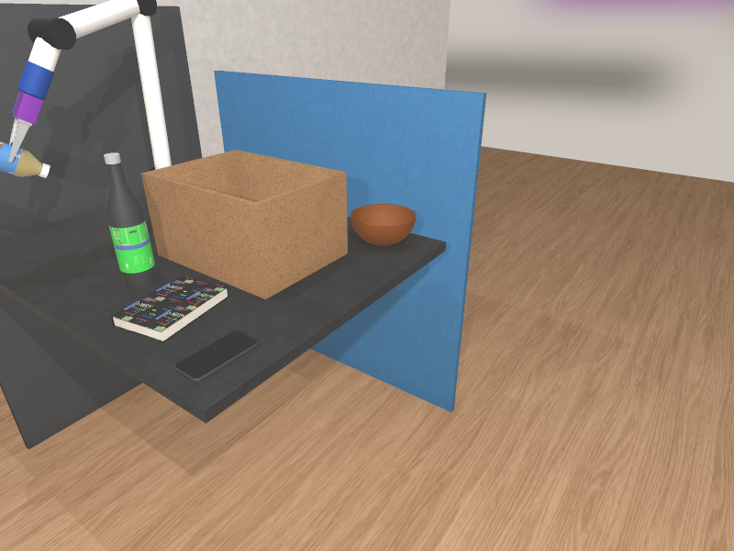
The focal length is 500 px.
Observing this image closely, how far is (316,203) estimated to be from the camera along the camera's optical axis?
1171 mm

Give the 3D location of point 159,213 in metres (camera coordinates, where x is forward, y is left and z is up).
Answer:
(1.244, 0.515, 0.153)

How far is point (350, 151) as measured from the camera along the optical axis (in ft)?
5.40

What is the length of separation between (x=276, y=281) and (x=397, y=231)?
0.36 metres

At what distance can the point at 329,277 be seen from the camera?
3.971 feet

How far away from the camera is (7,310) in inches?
59.14

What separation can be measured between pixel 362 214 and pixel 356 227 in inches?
4.40

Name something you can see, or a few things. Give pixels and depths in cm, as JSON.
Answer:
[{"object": "bowl", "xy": [383, 219], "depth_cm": 146.3}, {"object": "book", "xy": [170, 308], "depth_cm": 103.8}, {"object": "phone", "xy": [216, 356], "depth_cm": 91.6}, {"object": "bottle", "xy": [21, 163], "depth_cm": 104.7}]

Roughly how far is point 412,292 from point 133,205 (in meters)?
0.94

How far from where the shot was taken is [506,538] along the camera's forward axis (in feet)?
4.54

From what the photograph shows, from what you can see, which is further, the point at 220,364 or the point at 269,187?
the point at 269,187

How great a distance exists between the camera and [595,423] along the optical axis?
1.77 metres

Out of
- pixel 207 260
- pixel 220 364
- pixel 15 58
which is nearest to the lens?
pixel 220 364

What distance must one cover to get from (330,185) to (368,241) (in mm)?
225

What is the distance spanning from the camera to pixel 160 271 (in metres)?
1.24

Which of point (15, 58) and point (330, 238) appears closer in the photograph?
point (330, 238)

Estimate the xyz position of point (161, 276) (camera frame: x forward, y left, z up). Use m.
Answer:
(1.215, 0.498, -0.003)

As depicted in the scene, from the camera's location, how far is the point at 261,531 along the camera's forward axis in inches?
55.30
